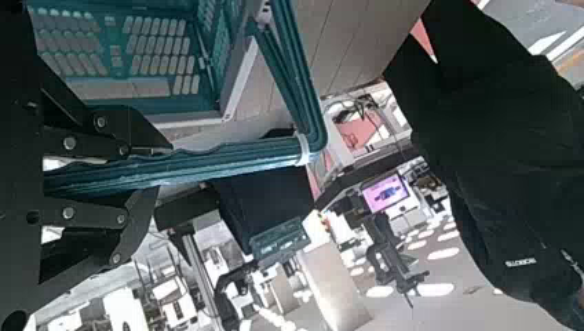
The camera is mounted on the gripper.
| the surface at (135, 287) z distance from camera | 5.28 meters. |
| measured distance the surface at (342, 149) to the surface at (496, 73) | 1.21 meters. |
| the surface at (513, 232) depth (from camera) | 0.84 meters. |
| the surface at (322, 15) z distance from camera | 0.51 meters. |
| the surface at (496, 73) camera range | 0.83 meters. |
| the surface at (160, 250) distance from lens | 4.46 meters. |
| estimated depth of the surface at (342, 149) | 2.01 meters. |
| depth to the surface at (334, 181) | 2.01 meters. |
